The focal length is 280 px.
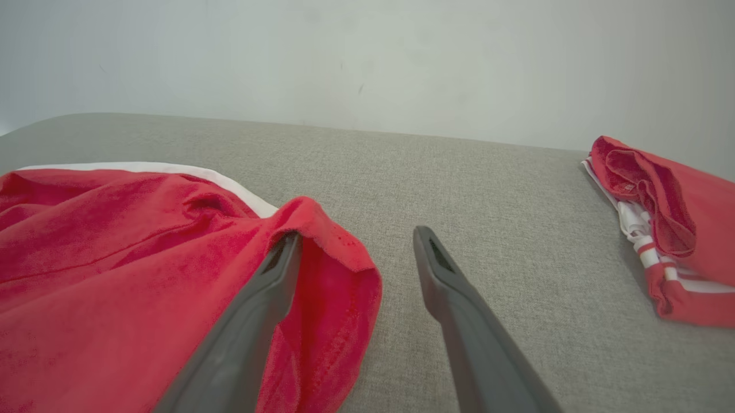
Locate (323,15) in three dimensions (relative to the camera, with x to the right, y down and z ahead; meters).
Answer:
(-0.069, -0.336, 0.432)

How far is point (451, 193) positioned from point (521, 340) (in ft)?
0.443

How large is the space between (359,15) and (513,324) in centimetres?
47.5

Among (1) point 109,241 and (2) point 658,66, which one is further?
(2) point 658,66

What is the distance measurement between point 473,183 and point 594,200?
0.107m

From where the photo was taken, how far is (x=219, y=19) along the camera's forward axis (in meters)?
0.464

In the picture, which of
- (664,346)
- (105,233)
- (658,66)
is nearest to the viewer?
(664,346)

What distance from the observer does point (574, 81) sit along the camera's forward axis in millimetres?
420

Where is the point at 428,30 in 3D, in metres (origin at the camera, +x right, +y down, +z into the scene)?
(0.092, -0.301, 0.418)

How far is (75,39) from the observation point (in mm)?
533

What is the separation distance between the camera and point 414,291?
17.3 cm

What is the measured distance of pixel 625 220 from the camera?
211mm

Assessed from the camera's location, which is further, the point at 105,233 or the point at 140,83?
the point at 140,83

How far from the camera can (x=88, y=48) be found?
0.540 metres

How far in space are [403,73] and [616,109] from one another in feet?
1.135

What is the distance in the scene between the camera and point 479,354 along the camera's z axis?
2.49 inches

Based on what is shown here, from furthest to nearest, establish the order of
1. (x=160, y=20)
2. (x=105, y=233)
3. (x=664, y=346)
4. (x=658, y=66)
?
(x=160, y=20) > (x=658, y=66) > (x=105, y=233) > (x=664, y=346)

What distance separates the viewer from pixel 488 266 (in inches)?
7.40

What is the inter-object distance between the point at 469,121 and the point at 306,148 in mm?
316

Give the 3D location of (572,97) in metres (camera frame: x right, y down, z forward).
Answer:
(0.326, -0.209, 0.434)

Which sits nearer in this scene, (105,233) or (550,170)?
(105,233)

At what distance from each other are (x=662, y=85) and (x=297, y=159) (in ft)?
1.803

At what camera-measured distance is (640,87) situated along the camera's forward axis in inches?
15.91
